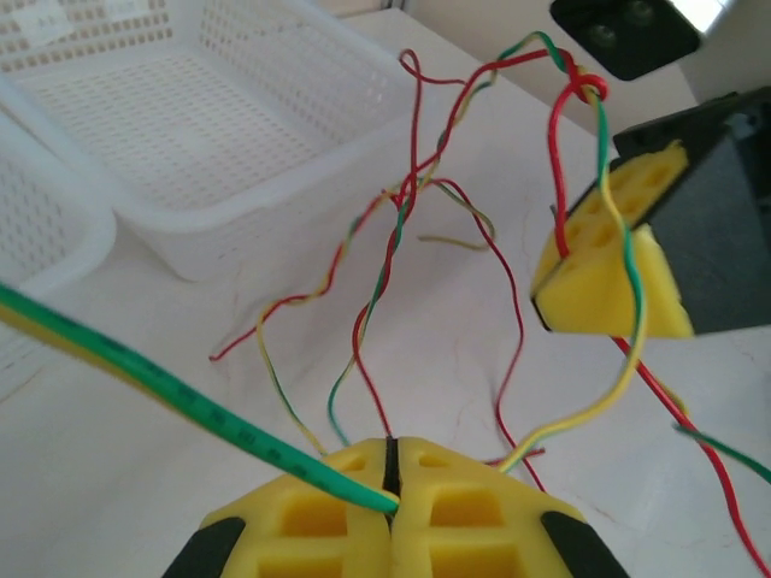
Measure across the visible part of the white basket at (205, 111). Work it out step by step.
Physical size: about 20.8 cm
Opposite edges: (41, 140), (395, 140)
Size in the image = 395 - 41 = 354 px
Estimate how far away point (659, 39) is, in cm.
14.8
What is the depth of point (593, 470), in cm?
32.3
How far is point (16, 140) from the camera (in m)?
0.244
